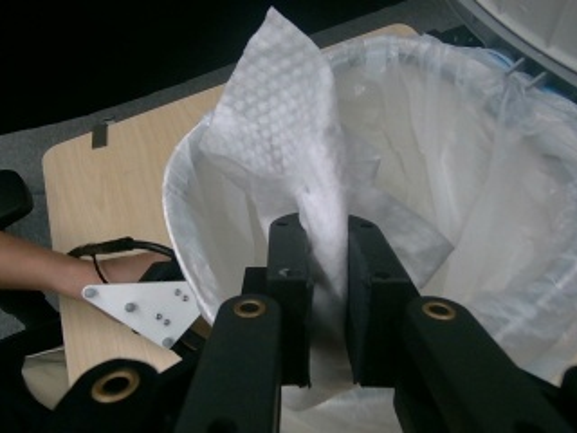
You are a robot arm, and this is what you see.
### What's the z-distance of the spot at (352, 230) from the camera, in cm? Return JSON.
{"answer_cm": 10.4}

### Distance from camera: which is greater, the spot at (467, 105) or the spot at (325, 165)? Return JSON.
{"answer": "spot at (467, 105)"}

### From where the camera sits, does the spot at (345, 354) lie nearer than the spot at (276, 136)? Return JSON.
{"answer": true}

